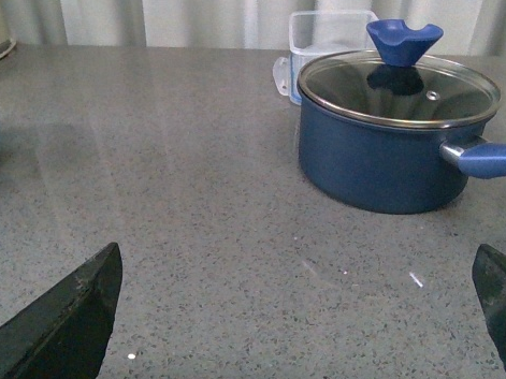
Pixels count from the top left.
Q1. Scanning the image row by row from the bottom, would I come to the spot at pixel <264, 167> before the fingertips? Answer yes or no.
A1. no

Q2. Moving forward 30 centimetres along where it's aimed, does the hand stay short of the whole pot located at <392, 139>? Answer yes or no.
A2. no

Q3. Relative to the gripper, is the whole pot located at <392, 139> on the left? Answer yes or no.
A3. no

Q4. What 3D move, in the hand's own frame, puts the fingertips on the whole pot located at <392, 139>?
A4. right: 9.5 centimetres, down: 7.8 centimetres, forward: 20.9 centimetres

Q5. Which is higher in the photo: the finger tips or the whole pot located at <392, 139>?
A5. the whole pot located at <392, 139>

